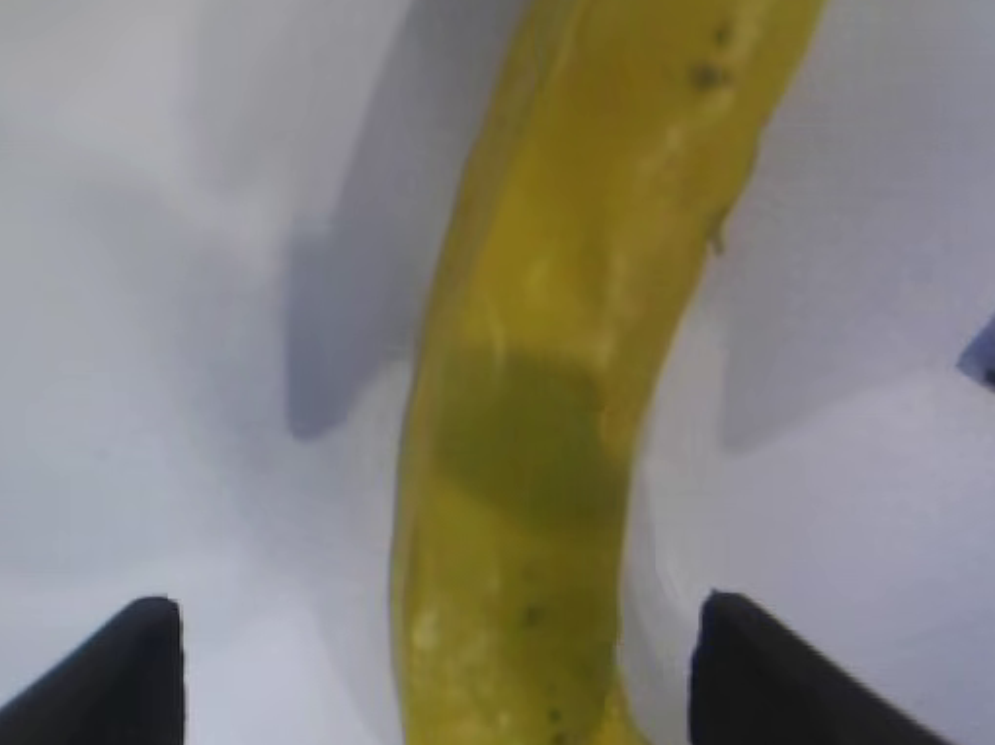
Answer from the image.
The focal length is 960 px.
Q: Can you tell me the distance from the gripper's fingers to the banana at column 640, row 90, in centimeters? Digits only.
A: 7.2
